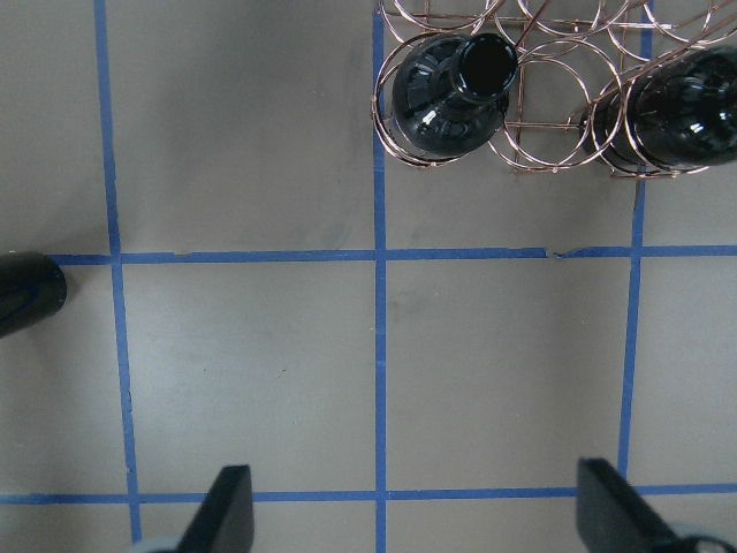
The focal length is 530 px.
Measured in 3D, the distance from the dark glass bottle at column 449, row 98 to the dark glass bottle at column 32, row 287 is 0.37 m.
